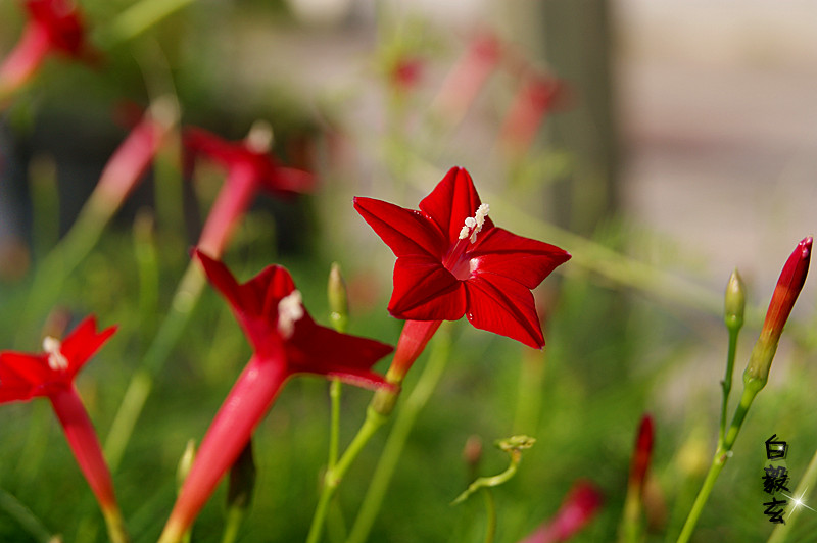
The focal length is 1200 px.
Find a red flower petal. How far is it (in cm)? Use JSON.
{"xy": [335, 353], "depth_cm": 11.7}
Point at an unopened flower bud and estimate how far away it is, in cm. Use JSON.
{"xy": [778, 315], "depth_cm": 11.8}
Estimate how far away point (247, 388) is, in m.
0.124
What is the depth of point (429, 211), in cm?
12.3
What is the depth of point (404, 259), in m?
0.114
